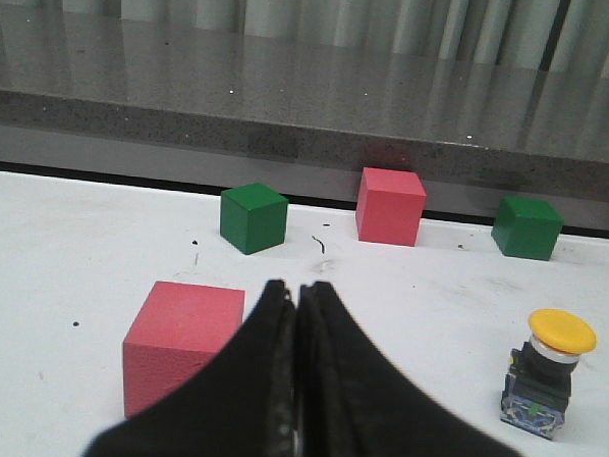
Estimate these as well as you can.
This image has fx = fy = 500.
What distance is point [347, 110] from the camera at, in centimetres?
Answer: About 61.5 cm from the camera.
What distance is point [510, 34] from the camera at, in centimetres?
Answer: About 106.7 cm from the camera.
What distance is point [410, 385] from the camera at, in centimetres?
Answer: About 7.8 cm from the camera.
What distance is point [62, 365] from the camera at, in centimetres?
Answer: About 33.4 cm from the camera.
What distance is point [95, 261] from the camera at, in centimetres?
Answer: About 44.0 cm from the camera.
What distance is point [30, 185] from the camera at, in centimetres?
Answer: About 55.1 cm from the camera.
